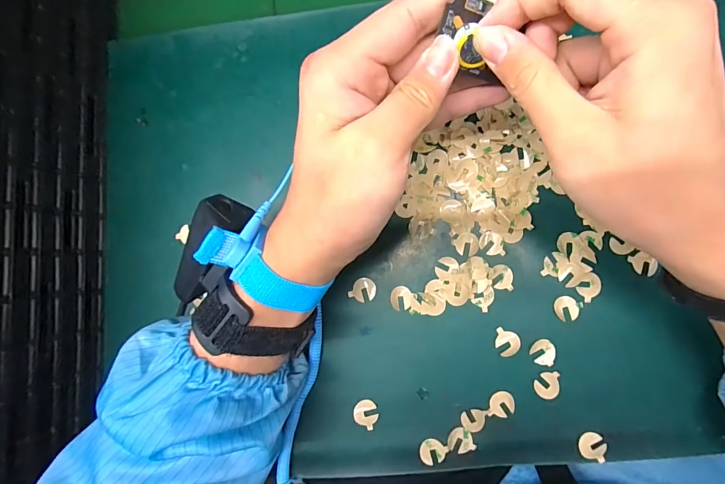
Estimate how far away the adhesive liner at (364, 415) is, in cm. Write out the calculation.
Edges: (367, 399), (367, 430)
Physical size ≈ 2.3 cm
Apparent size = 430 - 399 = 31 px
Focal length ≈ 370 px
Distance from the camera = focal length · physical size / apparent size = 370 · 2.3 / 31 = 27.5 cm
